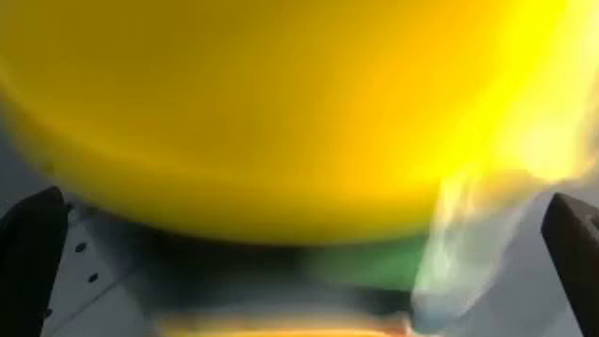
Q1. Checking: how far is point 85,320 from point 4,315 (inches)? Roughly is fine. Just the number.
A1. 7

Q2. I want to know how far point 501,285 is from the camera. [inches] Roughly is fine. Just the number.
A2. 11

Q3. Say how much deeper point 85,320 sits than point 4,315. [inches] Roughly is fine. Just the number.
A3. 7

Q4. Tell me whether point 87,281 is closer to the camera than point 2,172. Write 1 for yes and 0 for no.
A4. 0

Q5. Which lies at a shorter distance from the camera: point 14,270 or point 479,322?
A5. point 14,270

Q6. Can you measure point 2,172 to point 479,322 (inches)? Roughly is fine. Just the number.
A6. 8

